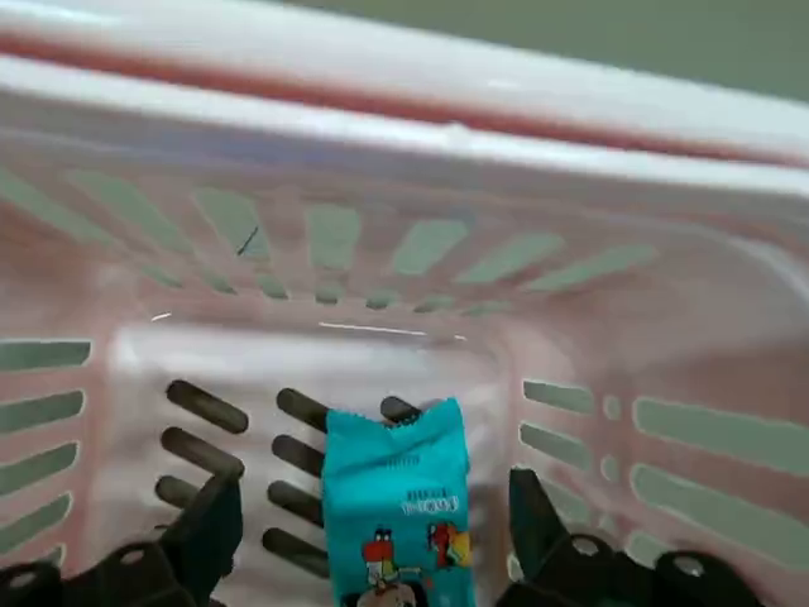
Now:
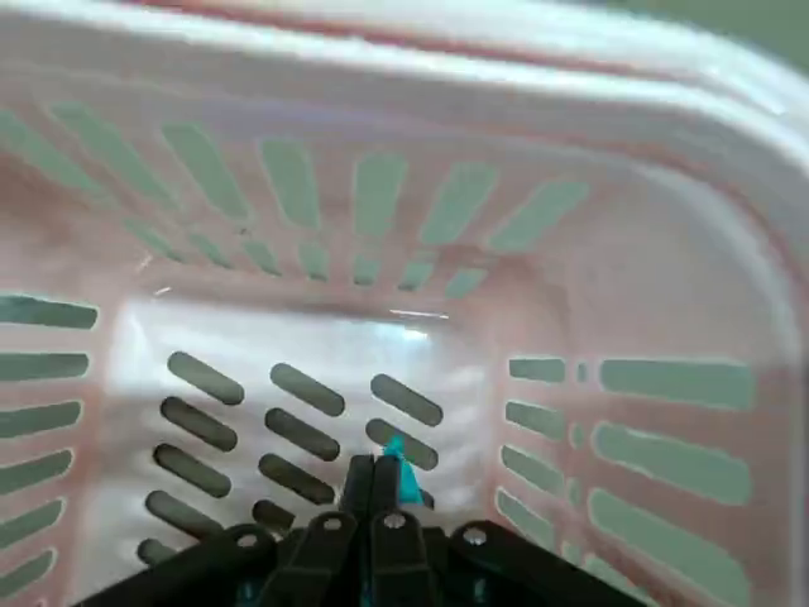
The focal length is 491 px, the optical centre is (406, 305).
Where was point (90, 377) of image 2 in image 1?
[88, 411]
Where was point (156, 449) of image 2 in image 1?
[159, 480]
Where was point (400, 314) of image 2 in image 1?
[408, 334]
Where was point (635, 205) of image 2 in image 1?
[691, 263]
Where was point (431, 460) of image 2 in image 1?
hidden
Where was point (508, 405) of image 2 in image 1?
[525, 429]
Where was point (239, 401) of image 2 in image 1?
[245, 428]
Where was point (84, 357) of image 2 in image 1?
[80, 391]
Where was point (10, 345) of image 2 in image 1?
[1, 393]
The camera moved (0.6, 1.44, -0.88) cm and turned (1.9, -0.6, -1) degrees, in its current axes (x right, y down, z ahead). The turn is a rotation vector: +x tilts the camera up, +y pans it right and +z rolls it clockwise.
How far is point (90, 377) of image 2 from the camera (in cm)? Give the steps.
Same point in image 1: (88, 411)
Lens distortion: small
With the camera's turn undone = (88, 411) rotated by (-1.9, 0.6, 1) degrees = (91, 422)
Shift in y = 422 − 377 = 45 px
Pixels from centre = 422 − 305 = 117 px
Depth = (focal length × move down − pixels from centre × move ahead) ÷ shift = (491 × 1.44 − 117 × (-0.88)) ÷ 45 = (707.04 − (-102.96)) ÷ 45 = 810 ÷ 45 = 18.0 cm
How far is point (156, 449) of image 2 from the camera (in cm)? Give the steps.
Same point in image 1: (159, 480)
Lens distortion: small
With the camera's turn undone = (159, 480) rotated by (-1.9, 0.6, 1) degrees = (159, 493)
Shift in y = 493 − 449 = 44 px
Pixels from centre = 493 − 305 = 188 px
Depth = (focal length × move down − pixels from centre × move ahead) ÷ shift = (491 × 1.44 − 188 × (-0.88)) ÷ 44 = (707.04 − (-165.44)) ÷ 44 = 872.48 ÷ 44 = 19.8 cm
